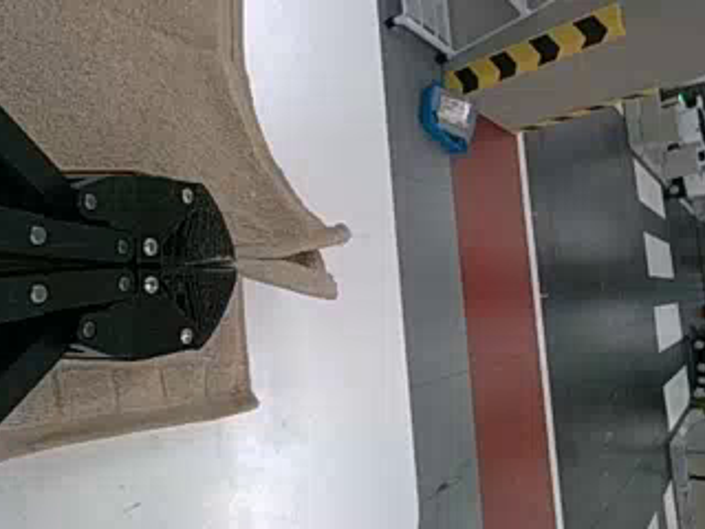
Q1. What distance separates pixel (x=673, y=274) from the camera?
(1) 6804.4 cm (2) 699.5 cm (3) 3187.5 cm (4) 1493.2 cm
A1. 2

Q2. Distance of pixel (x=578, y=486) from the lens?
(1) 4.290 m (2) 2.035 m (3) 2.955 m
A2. 3

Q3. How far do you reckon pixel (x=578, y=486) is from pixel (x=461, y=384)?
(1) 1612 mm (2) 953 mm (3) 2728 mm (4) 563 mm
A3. 1

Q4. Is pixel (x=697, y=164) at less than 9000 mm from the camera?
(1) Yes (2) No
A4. 1

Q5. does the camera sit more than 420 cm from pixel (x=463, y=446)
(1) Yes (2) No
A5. 2

